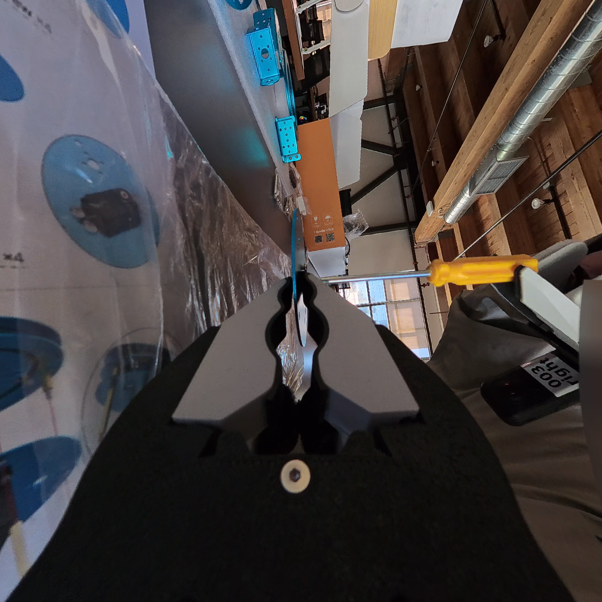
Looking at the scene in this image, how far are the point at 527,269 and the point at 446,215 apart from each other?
5.214 m

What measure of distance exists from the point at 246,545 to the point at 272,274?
23.5 cm

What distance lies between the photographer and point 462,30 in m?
4.153

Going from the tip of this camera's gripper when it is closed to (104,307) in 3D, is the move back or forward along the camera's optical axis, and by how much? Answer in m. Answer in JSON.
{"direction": "back", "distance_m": 0.077}

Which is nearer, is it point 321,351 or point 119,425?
point 119,425

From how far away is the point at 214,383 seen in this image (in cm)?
7.3

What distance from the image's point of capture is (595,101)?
7.983ft

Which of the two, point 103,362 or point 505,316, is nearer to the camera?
point 103,362

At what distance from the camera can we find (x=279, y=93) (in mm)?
372

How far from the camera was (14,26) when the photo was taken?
0.061 m

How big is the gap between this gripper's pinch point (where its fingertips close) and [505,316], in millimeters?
270

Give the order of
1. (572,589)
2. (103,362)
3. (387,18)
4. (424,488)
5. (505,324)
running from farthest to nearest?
(387,18), (505,324), (572,589), (103,362), (424,488)

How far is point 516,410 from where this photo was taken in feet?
0.774

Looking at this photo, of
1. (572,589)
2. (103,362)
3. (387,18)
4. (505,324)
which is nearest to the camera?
(103,362)

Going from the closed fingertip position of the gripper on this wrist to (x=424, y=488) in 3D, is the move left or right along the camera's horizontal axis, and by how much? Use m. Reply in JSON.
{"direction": "right", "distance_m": 0.023}

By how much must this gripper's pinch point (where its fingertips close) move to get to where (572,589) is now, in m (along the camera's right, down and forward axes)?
(0.199, 0.226, 0.032)

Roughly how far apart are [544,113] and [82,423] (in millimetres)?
3869

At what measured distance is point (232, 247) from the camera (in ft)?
0.567

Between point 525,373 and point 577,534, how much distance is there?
0.126 m

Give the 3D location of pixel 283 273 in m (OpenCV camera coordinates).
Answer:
(-0.022, -0.034, 0.318)

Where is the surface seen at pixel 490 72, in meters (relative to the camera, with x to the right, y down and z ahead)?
(2.876, -3.467, 3.839)

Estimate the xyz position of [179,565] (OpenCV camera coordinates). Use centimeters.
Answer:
(-1.9, 4.1, 3.9)

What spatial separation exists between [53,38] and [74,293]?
7.1 centimetres

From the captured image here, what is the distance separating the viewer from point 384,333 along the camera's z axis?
92mm

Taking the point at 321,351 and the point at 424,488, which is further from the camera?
the point at 321,351

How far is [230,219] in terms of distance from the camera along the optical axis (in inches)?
6.87

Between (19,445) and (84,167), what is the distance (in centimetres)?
7.3
